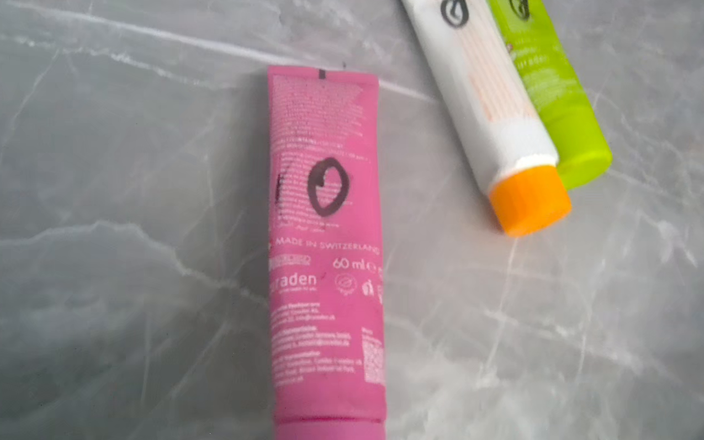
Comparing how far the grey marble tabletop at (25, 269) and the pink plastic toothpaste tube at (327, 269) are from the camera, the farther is the grey marble tabletop.
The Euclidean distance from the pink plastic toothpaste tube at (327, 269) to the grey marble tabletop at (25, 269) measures 11.2 centimeters.
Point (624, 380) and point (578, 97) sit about 12.0 centimeters from each other.
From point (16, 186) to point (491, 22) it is 21.4 centimeters.
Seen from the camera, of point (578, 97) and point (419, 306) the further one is point (578, 97).
